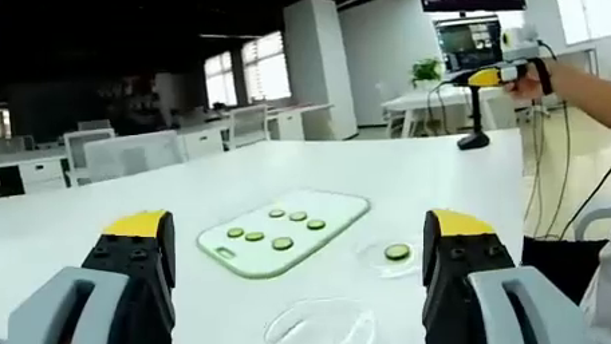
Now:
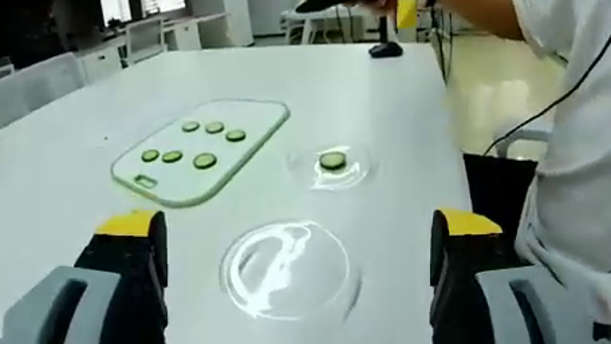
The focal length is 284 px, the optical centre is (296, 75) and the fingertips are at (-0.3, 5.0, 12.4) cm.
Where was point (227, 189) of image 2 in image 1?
[297, 268]
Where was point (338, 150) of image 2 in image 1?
[404, 243]
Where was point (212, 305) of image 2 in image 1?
out of view
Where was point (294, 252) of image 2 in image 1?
[336, 322]
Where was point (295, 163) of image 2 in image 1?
[363, 252]
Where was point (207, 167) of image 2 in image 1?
[283, 249]
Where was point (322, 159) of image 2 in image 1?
[387, 251]
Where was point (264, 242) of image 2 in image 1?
[313, 312]
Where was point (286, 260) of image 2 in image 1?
[327, 329]
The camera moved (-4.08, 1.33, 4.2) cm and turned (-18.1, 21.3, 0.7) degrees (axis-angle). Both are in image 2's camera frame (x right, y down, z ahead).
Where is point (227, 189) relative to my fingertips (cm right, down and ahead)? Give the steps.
Match in image 1: (297, 268)
Lens distortion: too large to triangulate
Depth: about 30.6 cm
Right of the camera: about -8.2 cm
Down from the camera: about 13.3 cm
Offset = (right, down, depth) - fingertips = (-8.2, 13.3, 30.6) - (-0.3, 5.0, 12.4) = (-7.9, 8.3, 18.2) cm
Between the fingers? no
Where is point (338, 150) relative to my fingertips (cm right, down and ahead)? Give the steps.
Match in image 1: (404, 243)
Lens distortion: too large to triangulate
Depth: about 36.0 cm
Right of the camera: about 5.4 cm
Down from the camera: about 9.8 cm
Offset = (right, down, depth) - fingertips = (5.4, 9.8, 36.0) - (-0.3, 5.0, 12.4) = (5.7, 4.8, 23.6) cm
Between the fingers? no
